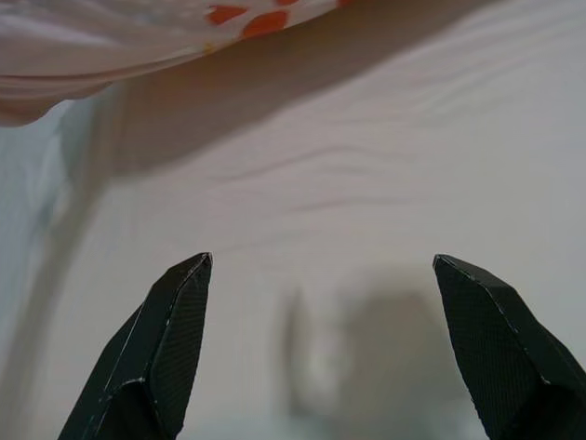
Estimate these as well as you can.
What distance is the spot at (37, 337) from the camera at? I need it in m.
~0.347 m

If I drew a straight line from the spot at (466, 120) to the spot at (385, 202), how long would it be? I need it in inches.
~2.9 in

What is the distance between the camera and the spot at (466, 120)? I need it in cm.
~24.3 cm

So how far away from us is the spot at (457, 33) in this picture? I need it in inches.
~10.8 in

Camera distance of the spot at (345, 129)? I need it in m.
~0.285 m

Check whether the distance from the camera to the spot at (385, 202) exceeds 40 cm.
no

